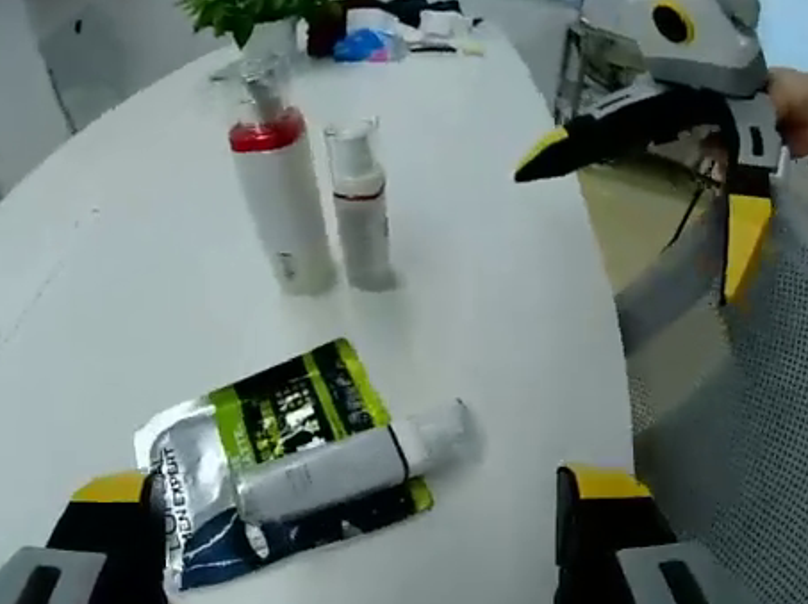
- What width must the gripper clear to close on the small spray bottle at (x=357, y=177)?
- approximately 2.9 cm
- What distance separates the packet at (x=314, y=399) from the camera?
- approximately 21.7 cm
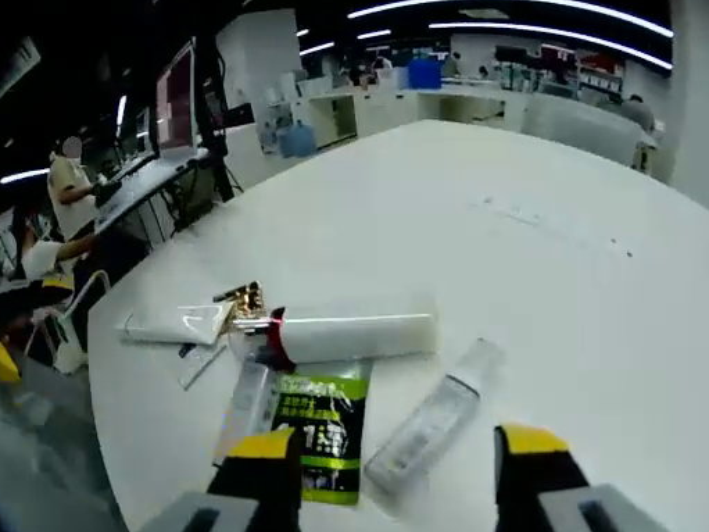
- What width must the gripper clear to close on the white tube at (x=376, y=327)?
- approximately 4.4 cm
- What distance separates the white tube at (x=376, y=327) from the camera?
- approximately 20.7 cm
